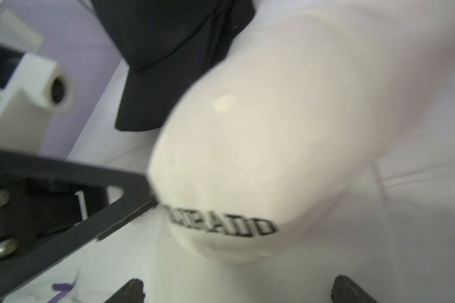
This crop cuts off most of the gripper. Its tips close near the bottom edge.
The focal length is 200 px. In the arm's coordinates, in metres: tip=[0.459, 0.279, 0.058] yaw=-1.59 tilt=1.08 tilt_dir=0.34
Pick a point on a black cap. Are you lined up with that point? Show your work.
Black cap: at (172, 37)
Going straight down, the gripper lands at: (271, 290)
Error right in the picture ≈ -0.069 m
Error up in the picture ≈ 0.226 m
Picture right, in the arm's axes = (cos(yaw), sin(yaw)) = (cos(-1.59), sin(-1.59)) = (-0.019, -1.000)
Picture up, in the arm's axes = (-sin(yaw), cos(yaw)) = (1.000, -0.019)
Move = error right × picture right + error up × picture up = -0.069 × (-0.019, -1.000) + 0.226 × (1.000, -0.019) = (0.227, 0.065) m
Goal = tip + move = (0.459, 0.279) + (0.227, 0.065) = (0.686, 0.344) m
Length of the move = √(0.227² + 0.065²) = 0.236 m
Lined up (within 0.02 m)? 0.236 ≥ 0.02, so no
